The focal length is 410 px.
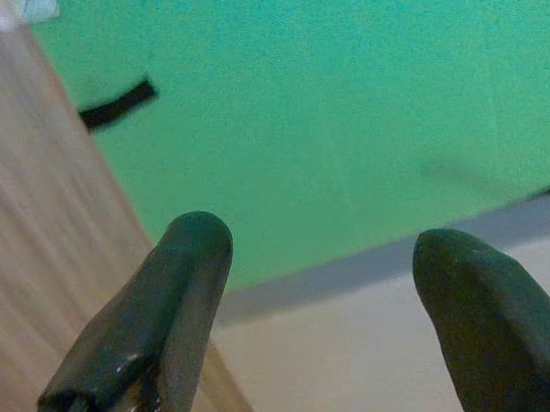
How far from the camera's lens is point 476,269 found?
0.250 feet

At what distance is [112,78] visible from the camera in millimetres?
293

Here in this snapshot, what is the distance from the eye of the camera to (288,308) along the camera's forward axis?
429mm

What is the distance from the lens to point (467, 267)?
3.08 inches

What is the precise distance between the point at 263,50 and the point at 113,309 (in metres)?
0.253

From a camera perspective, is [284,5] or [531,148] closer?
[284,5]

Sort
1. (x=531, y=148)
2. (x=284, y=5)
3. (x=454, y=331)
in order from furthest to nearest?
(x=531, y=148) > (x=284, y=5) > (x=454, y=331)

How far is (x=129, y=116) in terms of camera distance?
30.6 centimetres

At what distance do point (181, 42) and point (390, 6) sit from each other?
147 millimetres

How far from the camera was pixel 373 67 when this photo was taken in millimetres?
292

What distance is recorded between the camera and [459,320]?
0.080m

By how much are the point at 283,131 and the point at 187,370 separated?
25.5 centimetres

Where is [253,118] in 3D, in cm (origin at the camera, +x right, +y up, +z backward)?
(-1.6, 6.6, -30.8)

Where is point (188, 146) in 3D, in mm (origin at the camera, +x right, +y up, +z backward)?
(-67, 46, -317)

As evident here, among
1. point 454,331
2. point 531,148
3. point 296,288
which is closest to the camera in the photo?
point 454,331

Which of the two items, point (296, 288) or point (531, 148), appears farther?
point (296, 288)

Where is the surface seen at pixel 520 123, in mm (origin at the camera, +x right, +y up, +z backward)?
(194, 65, -312)

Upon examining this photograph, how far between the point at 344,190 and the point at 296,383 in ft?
0.888

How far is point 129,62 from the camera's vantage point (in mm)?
288

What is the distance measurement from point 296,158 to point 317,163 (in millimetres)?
17

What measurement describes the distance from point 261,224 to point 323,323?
0.514 ft

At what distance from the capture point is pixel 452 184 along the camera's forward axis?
33.6 cm

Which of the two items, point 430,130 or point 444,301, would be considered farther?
point 430,130
